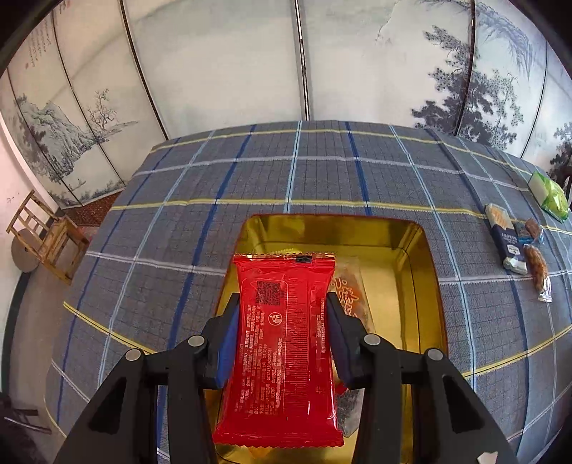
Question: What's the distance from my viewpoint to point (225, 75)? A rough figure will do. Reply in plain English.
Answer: Point (225, 75) sits about 48 cm away.

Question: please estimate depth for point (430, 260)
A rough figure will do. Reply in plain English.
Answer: 16 cm from the camera.

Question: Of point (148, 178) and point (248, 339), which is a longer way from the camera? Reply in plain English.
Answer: Point (148, 178), I'd say.

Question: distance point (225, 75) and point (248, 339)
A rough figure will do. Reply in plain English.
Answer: Best guess: 66 cm.

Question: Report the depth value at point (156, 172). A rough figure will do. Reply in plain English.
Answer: 40 cm or so.

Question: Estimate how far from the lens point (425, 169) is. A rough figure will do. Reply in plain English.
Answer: That's 31 cm.

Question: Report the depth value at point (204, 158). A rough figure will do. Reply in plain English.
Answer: Its depth is about 39 cm.

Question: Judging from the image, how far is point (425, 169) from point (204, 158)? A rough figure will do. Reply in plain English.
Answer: My estimate is 42 cm.

